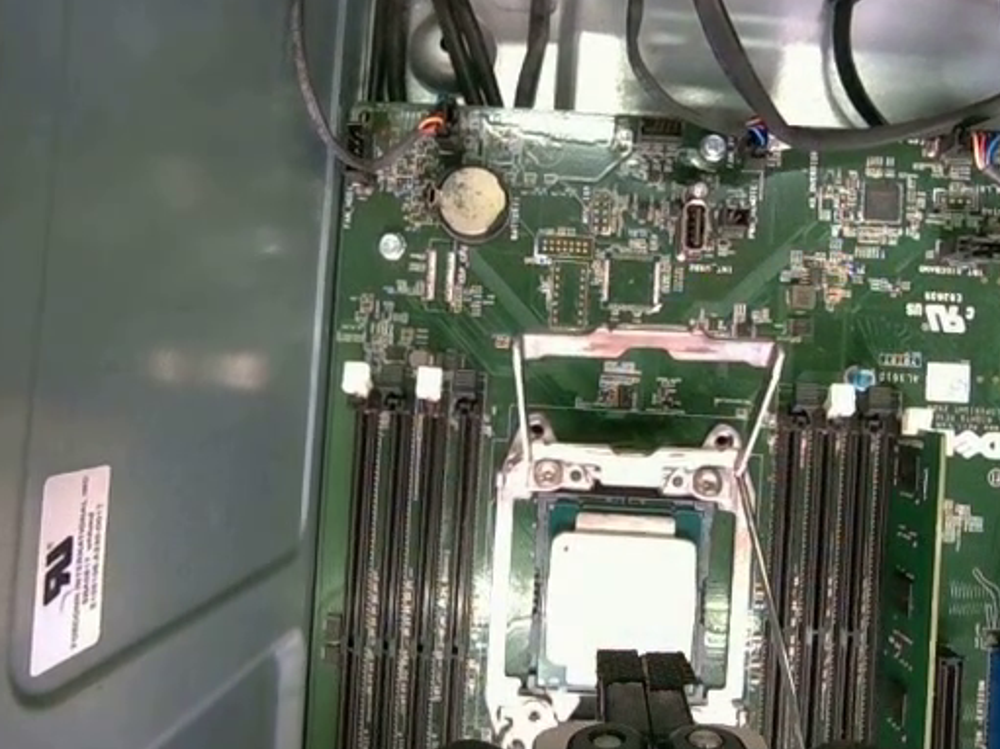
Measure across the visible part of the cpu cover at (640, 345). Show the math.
Real span ≈ 7.4 cm
Edge pixels: (523, 341), (771, 350)
Span in pixels = sqrt((771 - 523)^2 + (350 - 341)^2) = 248 px
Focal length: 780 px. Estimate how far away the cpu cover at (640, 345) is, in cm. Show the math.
Distance from the camera = focal length * real span / span in pixels = 780 * 7.4 / 248 = 23.3 cm
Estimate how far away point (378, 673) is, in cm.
22.6
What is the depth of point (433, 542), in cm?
22.7
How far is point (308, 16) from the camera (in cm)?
20.3
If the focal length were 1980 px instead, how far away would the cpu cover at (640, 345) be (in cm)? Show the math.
Distance from the camera = focal length * real span / span in pixels = 1980 * 7.4 / 248 = 59.1 cm
